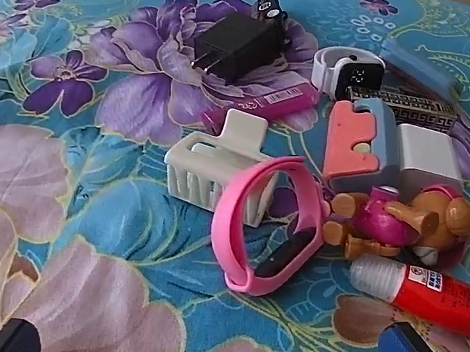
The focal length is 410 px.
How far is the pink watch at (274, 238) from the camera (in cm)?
17.5
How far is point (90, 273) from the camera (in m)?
0.188
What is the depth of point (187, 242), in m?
0.198
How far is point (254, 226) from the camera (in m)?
0.204
